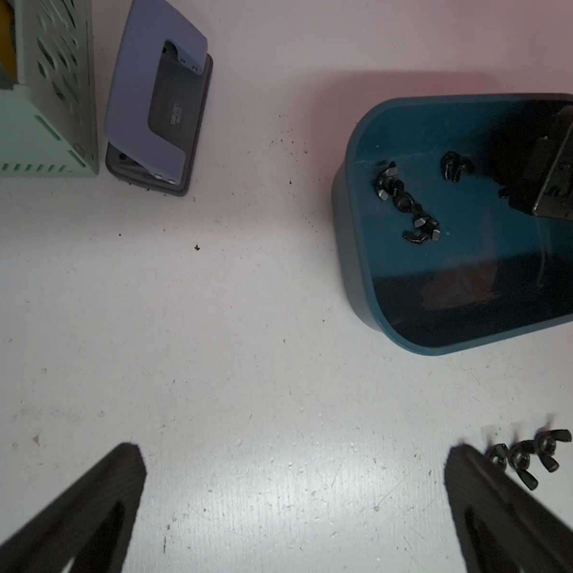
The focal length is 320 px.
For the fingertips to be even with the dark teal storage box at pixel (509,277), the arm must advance 22 centimeters.
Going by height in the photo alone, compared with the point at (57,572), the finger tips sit higher.
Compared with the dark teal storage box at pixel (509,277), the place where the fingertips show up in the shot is lower.
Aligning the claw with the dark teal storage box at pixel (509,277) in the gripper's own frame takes 21 centimeters to the right and 5 centimeters down.
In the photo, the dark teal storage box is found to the right of the gripper.
